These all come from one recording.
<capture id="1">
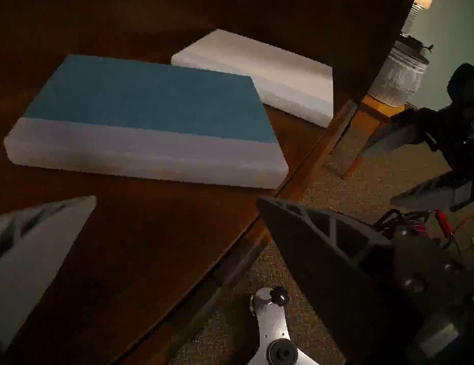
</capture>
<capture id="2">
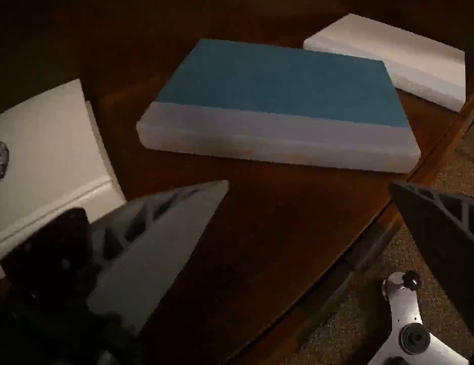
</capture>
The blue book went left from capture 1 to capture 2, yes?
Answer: no
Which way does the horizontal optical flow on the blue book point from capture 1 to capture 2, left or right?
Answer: right
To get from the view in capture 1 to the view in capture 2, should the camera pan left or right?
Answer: left
